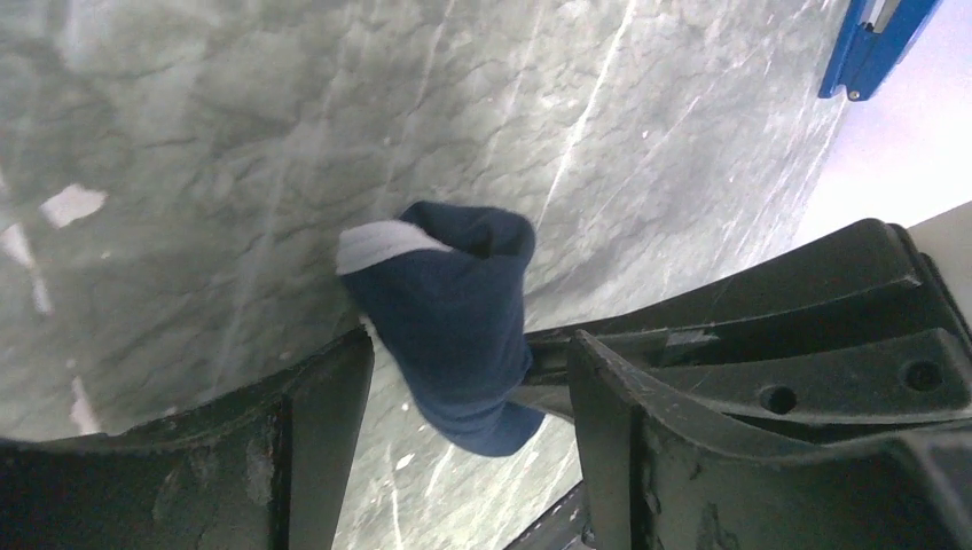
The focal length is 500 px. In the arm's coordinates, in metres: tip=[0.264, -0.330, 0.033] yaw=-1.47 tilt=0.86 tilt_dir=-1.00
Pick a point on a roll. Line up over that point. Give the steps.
Roll: pixel (453, 311)
Going straight down, the gripper lands at: (417, 306)
Offset right in the image ≈ -0.010 m (measured parallel to the ground, though from here the point appears right of the landing spot)
Offset up in the image ≈ 0.017 m
Image right, in the arm's axes = (cos(yaw), sin(yaw)) = (cos(-1.47), sin(-1.47)) = (0.101, -0.995)
Image up, in the arm's axes = (-sin(yaw), cos(yaw)) = (0.995, 0.101)
Move = offset right × image right + offset up × image up = -0.010 × (0.101, -0.995) + 0.017 × (0.995, 0.101) = (0.016, 0.012) m
Goal = tip + move = (0.264, -0.330) + (0.016, 0.012) = (0.280, -0.318) m
Length of the move = √(0.016² + 0.012²) = 0.02000 m
Lined up before the move (within 0.02 m)? 0.02000 ≥ 0.02, so no
